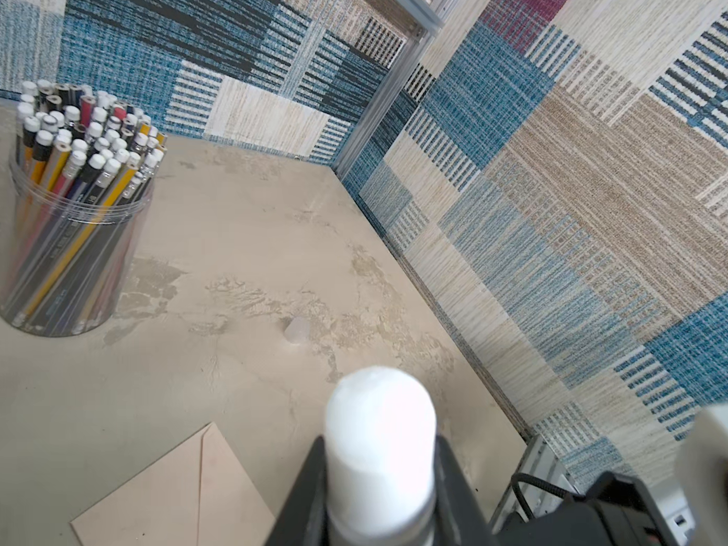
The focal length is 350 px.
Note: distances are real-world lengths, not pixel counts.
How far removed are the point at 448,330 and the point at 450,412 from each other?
234mm

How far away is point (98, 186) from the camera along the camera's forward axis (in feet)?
0.783

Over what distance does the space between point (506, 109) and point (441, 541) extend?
28.48 inches

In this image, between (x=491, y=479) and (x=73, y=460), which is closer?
(x=73, y=460)

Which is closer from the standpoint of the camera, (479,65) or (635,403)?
(635,403)

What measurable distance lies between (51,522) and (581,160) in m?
0.751

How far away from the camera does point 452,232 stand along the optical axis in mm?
754

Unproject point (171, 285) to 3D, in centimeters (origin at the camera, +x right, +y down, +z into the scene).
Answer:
(-22.0, 1.3, 41.8)

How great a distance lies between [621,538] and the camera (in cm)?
11.7

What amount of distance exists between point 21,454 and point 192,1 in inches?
21.36

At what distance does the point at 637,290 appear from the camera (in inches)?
21.59

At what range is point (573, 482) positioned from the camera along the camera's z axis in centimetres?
64.3

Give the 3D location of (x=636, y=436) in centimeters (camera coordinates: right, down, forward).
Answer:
(45.6, 25.5, 57.5)

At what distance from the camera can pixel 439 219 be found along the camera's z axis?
770 millimetres

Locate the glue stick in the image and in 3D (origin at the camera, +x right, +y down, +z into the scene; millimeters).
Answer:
[377, 475], at (3, 34, 65)

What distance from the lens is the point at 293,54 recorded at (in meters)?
0.647

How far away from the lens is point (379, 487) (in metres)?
0.066

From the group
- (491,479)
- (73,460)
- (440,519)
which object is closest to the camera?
(440,519)
